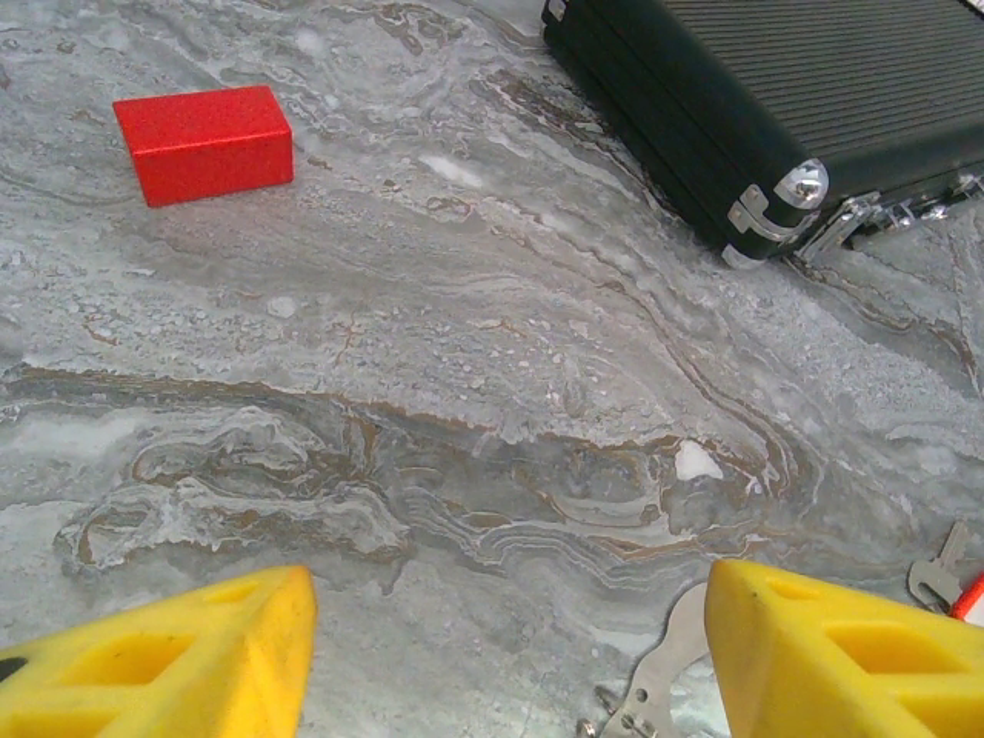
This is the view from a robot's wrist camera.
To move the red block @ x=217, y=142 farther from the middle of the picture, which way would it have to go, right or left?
left
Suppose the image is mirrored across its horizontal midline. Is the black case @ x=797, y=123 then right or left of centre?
right
